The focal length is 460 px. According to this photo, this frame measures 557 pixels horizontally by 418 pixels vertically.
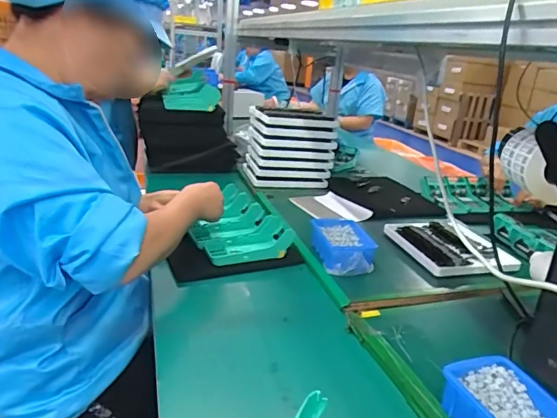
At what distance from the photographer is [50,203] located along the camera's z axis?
0.600 meters

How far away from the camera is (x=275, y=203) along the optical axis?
1264 millimetres

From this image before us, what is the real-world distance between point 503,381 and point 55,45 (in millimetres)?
793

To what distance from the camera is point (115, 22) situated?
0.752m

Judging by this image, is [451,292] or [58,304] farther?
[451,292]

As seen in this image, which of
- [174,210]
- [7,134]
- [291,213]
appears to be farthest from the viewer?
[291,213]

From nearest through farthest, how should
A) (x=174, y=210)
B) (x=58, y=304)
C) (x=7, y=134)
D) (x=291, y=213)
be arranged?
(x=7, y=134)
(x=58, y=304)
(x=174, y=210)
(x=291, y=213)

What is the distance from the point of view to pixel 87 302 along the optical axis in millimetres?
724

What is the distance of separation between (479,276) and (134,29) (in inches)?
30.23

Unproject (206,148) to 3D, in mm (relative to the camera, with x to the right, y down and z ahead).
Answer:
(-223, -190, 1437)

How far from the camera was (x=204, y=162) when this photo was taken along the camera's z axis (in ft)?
4.860

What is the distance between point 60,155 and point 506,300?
757 mm

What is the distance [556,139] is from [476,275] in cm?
34.7

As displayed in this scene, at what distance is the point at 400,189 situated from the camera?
1.324m

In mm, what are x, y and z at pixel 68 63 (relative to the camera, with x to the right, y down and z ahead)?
(-341, -237, 763)

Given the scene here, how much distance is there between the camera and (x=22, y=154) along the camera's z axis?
0.594 metres

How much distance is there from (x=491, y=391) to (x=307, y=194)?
2.783ft

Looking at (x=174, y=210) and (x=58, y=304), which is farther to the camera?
(x=174, y=210)

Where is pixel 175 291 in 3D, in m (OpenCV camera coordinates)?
(-0.179, 0.143, 0.803)

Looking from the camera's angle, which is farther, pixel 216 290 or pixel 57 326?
pixel 216 290

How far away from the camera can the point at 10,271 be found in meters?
0.661

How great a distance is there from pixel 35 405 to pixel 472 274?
78.0 centimetres

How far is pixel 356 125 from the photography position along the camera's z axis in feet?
9.109
